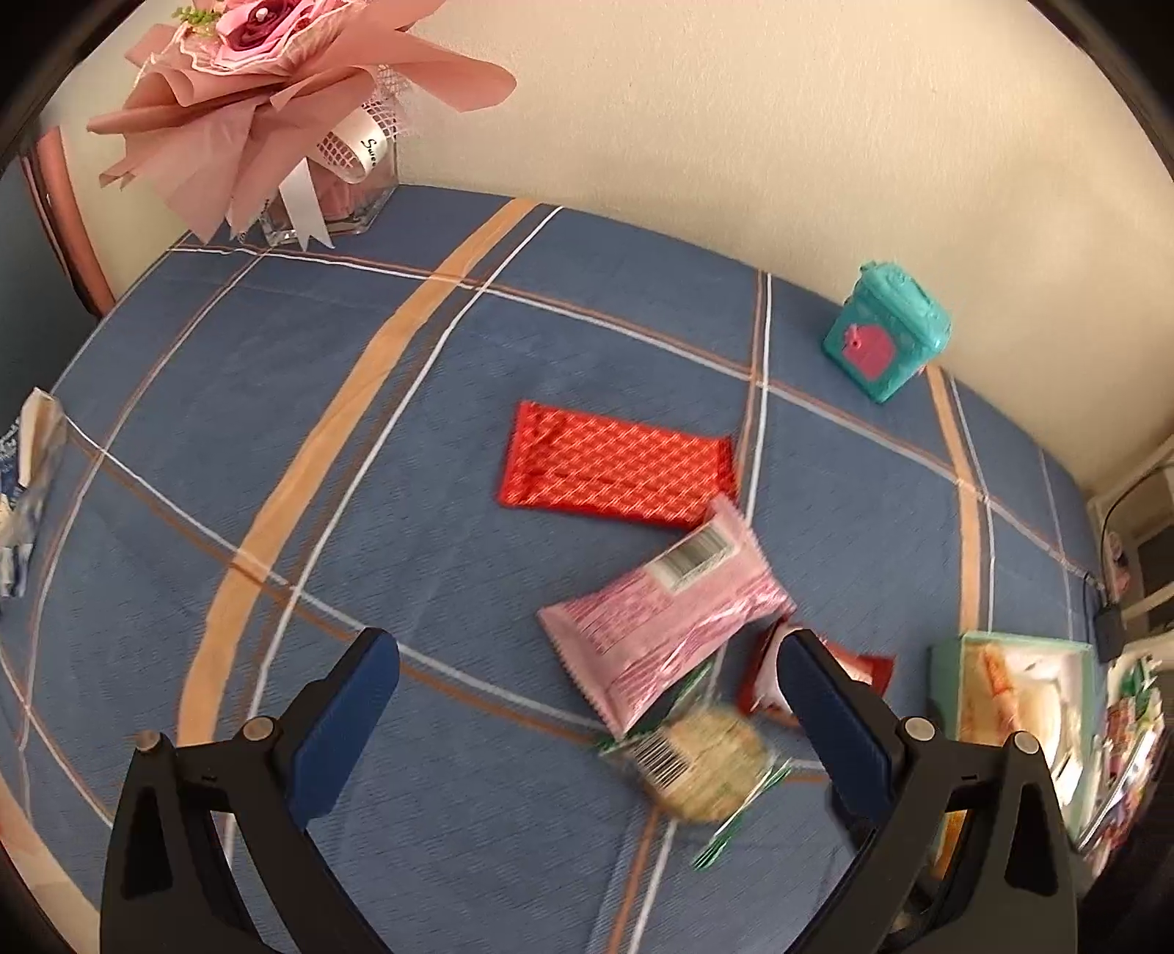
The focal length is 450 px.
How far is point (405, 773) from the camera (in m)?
0.156
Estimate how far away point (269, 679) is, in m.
0.160
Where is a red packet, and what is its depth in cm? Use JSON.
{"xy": [577, 461], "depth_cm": 22.4}
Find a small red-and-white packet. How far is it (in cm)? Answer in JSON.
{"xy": [760, 697], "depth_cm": 17.3}
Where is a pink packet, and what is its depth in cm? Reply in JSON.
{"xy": [625, 641], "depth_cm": 16.8}
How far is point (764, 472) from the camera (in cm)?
24.6
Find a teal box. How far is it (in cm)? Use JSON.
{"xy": [890, 326], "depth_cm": 25.0}
